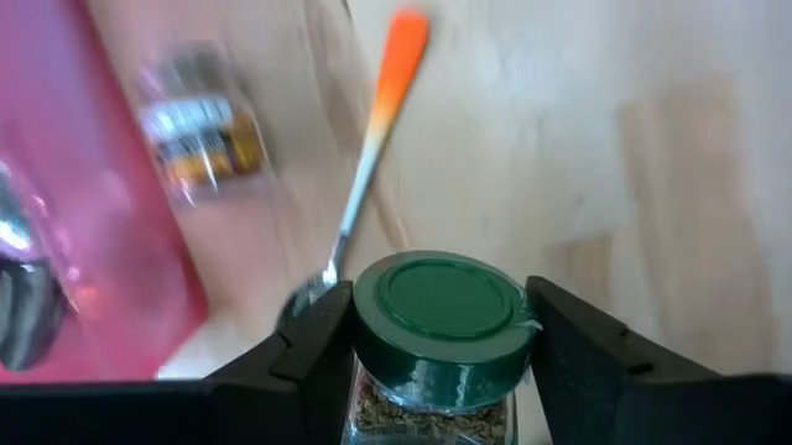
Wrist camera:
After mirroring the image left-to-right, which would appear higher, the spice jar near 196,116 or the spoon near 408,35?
the spoon
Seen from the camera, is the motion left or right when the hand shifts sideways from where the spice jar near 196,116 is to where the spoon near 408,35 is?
right
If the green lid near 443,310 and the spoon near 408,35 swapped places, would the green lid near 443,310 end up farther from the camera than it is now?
yes
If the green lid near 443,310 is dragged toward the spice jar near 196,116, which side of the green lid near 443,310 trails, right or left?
right
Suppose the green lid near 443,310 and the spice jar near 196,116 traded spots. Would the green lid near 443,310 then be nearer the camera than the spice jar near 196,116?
no
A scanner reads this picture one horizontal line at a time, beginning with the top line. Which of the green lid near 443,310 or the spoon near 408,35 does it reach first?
the spoon
